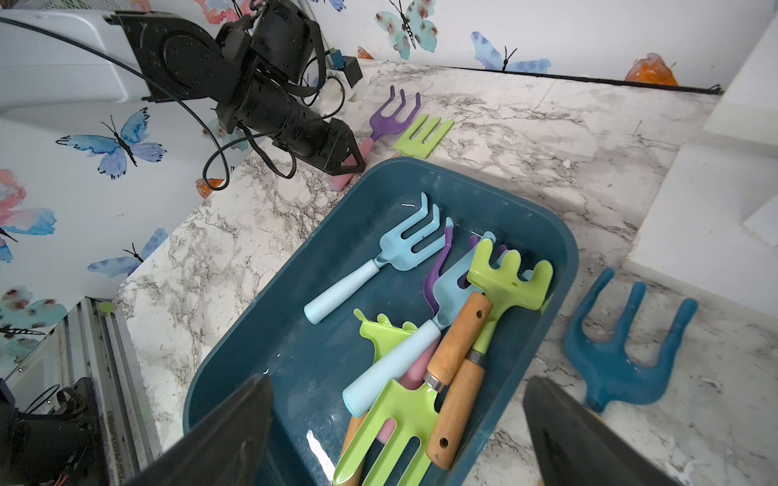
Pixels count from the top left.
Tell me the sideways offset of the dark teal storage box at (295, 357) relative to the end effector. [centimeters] 11.6 left
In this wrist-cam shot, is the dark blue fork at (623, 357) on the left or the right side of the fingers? right
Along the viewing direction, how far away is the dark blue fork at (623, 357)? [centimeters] 22.3
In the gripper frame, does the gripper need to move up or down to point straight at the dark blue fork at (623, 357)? down
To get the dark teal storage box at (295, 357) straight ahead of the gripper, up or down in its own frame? down
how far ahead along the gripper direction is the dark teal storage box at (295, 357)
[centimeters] 17.0
